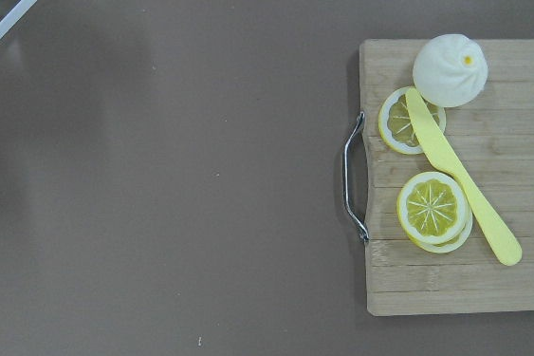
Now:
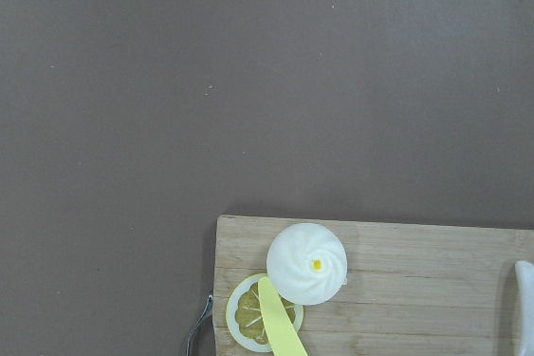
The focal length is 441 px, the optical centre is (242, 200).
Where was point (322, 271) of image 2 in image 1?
[473, 65]
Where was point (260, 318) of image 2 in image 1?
[409, 124]
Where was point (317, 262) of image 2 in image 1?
[467, 58]
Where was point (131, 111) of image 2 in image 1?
out of view
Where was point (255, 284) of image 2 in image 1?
[403, 95]
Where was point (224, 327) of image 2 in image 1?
[377, 136]
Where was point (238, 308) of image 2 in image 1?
[389, 117]
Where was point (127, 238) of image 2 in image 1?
[281, 70]
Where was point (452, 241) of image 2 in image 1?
out of view
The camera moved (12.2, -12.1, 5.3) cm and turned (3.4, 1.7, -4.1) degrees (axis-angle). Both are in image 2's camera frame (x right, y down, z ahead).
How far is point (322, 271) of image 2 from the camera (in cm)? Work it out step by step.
Same point in image 1: (473, 65)
Lens distortion: small
Corrected for the turn = (473, 65) rotated by (-3.4, -1.7, 4.1) degrees = (461, 111)
Disparity in y = 111 - 271 = -160 px
Pixels from centre = 111 - 200 = -89 px
Depth = (focal length · move down - pixels from centre · move ahead) / disparity = (441 · (-12.1) - (-89) · 5.3) / (-160) = (-5336.1 - (-471.7)) / (-160) = -4864.4 / (-160) = 30.4 cm
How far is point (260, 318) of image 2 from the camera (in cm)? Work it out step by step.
Same point in image 1: (409, 124)
Lens distortion: small
Corrected for the turn = (409, 124) rotated by (-3.4, -1.7, 4.1) degrees = (397, 163)
Disparity in y = 163 - 318 = -155 px
Pixels from centre = 163 - 200 = -37 px
Depth = (focal length · move down - pixels from centre · move ahead) / disparity = (441 · (-12.1) - (-37) · 5.3) / (-155) = (-5336.1 - (-196.1)) / (-155) = -5140 / (-155) = 33.2 cm
